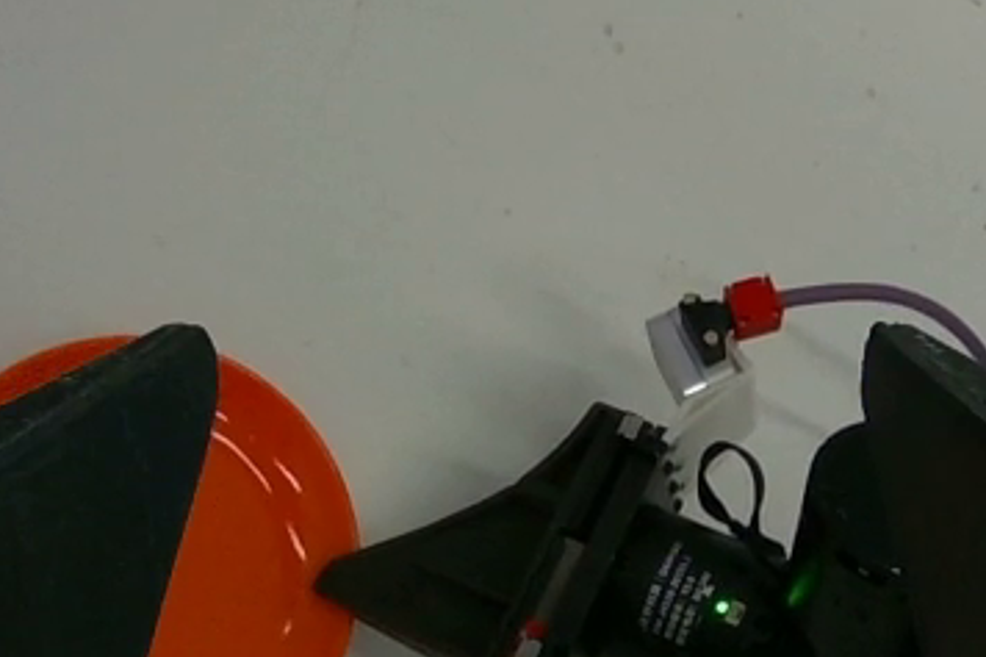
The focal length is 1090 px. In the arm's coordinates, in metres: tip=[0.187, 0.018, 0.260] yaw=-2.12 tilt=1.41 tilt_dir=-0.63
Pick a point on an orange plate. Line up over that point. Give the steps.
Orange plate: pixel (247, 647)
Spot straight below the gripper: (221, 632)
Gap right in the image ≈ 0.010 m
Gap up in the image ≈ -0.005 m
Image right, in the arm's axes = (cos(yaw), sin(yaw)) = (cos(-2.12), sin(-2.12)) = (-0.522, -0.853)
Image up, in the arm's axes = (-sin(yaw), cos(yaw)) = (0.853, -0.522)
Move = gap right × image right + gap up × image up = 0.010 × (-0.522, -0.853) + (-0.005) × (0.853, -0.522) = (-0.009, -0.006) m
Target = tip + move = (0.187, 0.018) + (-0.009, -0.006) = (0.178, 0.012) m
Length of the move = √((-0.009)² + (-0.006)²) = 0.011 m
Lined up already (within 0.02 m)? 0.011 < 0.02, so yes
